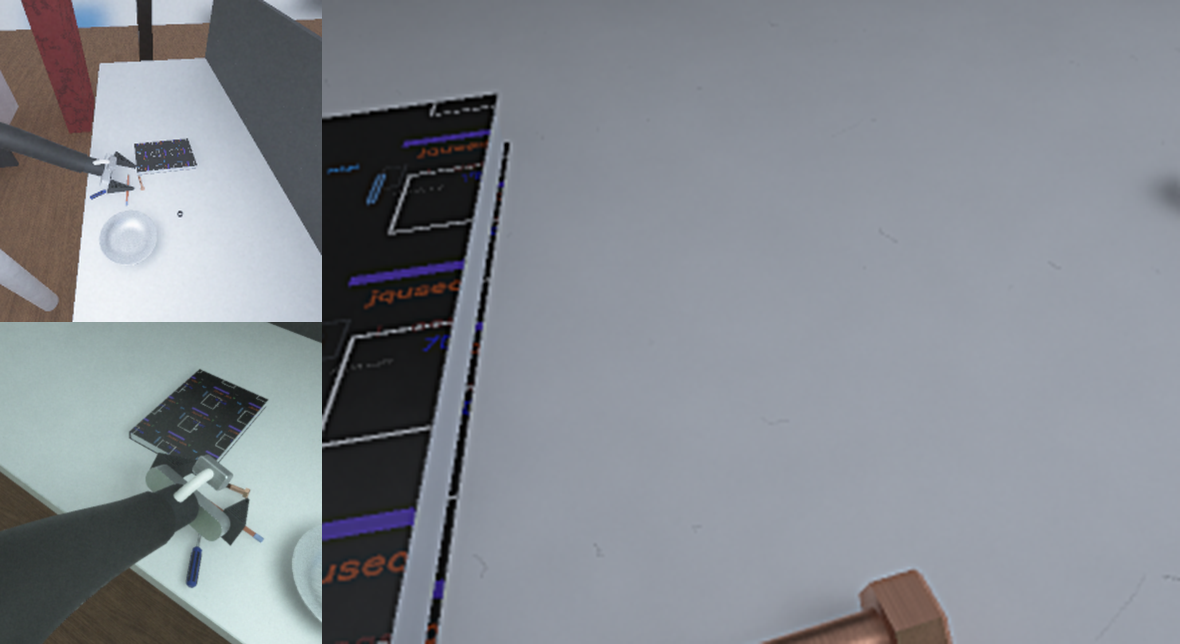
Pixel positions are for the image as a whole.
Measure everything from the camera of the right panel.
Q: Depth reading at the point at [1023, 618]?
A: About 14.7 cm from the camera.
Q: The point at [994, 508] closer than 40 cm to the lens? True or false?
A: True.
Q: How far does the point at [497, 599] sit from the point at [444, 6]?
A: Around 40.8 cm.
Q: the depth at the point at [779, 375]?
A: It's roughly 20.2 cm from the lens.
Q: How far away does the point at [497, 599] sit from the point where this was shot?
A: Close to 15.8 cm.
